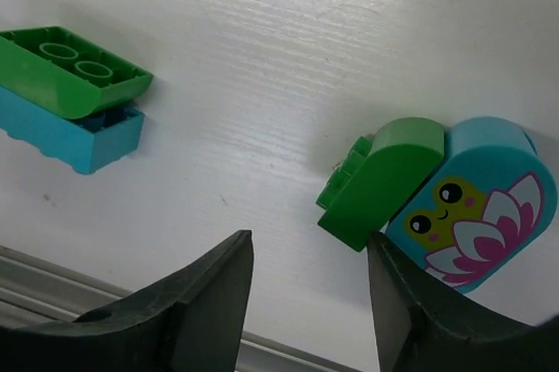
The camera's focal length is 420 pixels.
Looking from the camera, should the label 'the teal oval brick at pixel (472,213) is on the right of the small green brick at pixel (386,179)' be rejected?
No

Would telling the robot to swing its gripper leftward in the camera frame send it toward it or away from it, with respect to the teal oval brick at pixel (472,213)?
Away from it

